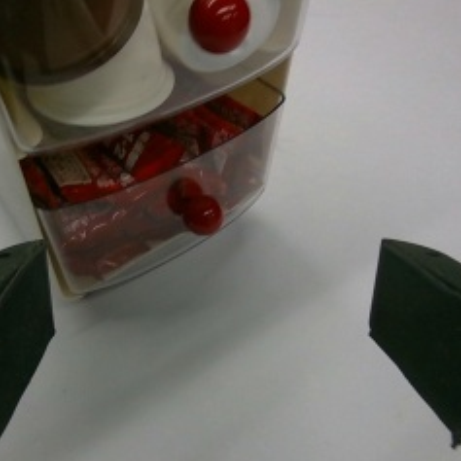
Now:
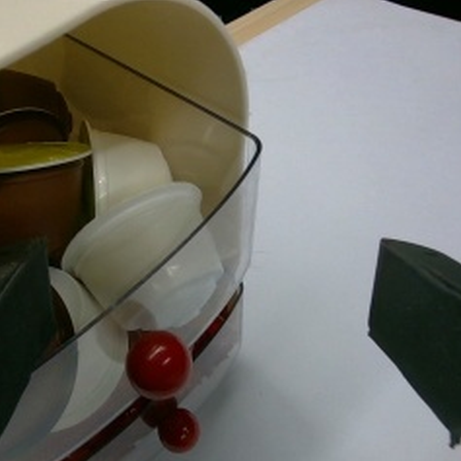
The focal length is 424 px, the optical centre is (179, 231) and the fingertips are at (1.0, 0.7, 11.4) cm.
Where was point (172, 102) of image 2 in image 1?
out of view
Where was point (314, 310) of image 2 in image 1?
[333, 191]
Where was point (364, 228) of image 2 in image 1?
[383, 143]
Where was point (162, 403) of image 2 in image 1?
[193, 185]
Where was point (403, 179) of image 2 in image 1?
[426, 113]
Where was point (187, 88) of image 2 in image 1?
out of view
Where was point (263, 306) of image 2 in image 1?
[287, 181]
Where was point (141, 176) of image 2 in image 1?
out of view
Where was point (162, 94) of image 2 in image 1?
out of view
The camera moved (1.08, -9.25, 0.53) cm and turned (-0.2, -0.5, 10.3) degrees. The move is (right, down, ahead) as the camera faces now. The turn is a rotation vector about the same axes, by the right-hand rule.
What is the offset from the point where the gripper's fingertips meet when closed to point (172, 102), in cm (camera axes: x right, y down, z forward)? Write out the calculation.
In image 1: out of view, so can't triangulate
Depth by eye ≈ 14.1 cm
Right of the camera = (x − centre x) × depth ÷ focal length = (172 − 179) × 14.1 ÷ 424 = -0.2 cm
Down from the camera = (y − centre y) × depth ÷ focal length = (102 − 231) × 14.1 ÷ 424 = -4.3 cm
From the fingertips = (right, down, depth) − fingertips = (-0.2, -4.3, 14.1) − (1.0, 0.7, 11.4) = (-1.2, -5.0, 2.7) cm
Would closing now pinch that exact spot? no
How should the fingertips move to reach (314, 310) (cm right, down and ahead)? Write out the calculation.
In image 1: (333, 191)
Lens distortion: small
Corrected for the turn = (333, 191) rotated by (0.2, 0.5, -10.3) degrees = (327, 162)
Shift in y = 162 − 310 = -148 px
Pixels from centre = 162 − 231 = -69 px
Depth = (focal length × move down − pixels from centre × move ahead) ÷ shift = (424 × (-9.25) − (-69) × 0.53) ÷ (-148) = (-3922 − (-36.57)) ÷ (-148) = -3885.43 ÷ (-148) = 26.3 cm
Right of the camera = (x − centre x) × depth ÷ focal length = (314 − 179) × 26.3 ÷ 424 = 8.4 cm
Down from the camera = (y − centre y) × depth ÷ focal length = (310 − 231) × 26.3 ÷ 424 = 4.9 cm
From the fingertips = (right, down, depth) − fingertips = (8.4, 4.9, 26.3) − (1.0, 0.7, 11.4) = (7.4, 4.2, 14.9) cm
Would closing now pinch that exact spot? no
